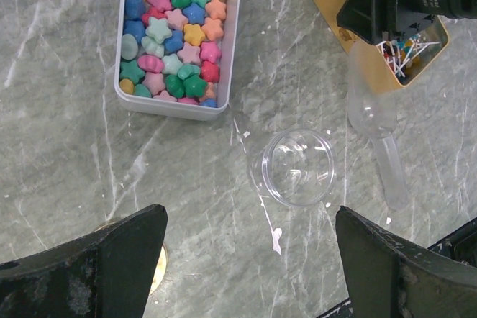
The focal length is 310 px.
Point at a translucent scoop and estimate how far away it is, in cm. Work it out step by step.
Location: (371, 108)
Edge pixels: (349, 60), (407, 189)
Size in pixels = √((407 − 349)² + (189 − 60)²) = 141 px
True size ≈ 20.6 cm
Distance = focal length × true size / size in pixels = 310 × 20.6 / 141 = 45.3 cm
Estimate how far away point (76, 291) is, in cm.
7.8
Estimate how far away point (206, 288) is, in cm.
35.0
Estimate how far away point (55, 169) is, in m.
0.291
